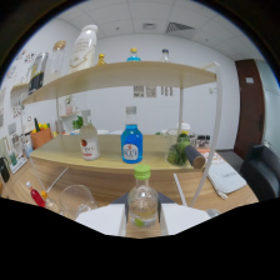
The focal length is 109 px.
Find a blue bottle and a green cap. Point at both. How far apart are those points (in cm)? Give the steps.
Blue bottle: at (132, 144), depth ≈ 18.0 cm
Green cap: at (142, 173), depth ≈ 9.8 cm
Difference across the image ≈ 2.8 cm
Depth difference = 18.0 − 9.8 = 8.2 cm
Total distance = √(difference across the image² + depth difference²) = √(2.8² + 8.2²) = 8.7 cm
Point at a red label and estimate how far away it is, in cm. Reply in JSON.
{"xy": [84, 143], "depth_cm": 18.4}
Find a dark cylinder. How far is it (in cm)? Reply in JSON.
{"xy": [195, 156], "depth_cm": 12.4}
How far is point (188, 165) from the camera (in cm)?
18.3
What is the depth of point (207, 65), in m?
0.134
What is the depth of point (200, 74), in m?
0.123
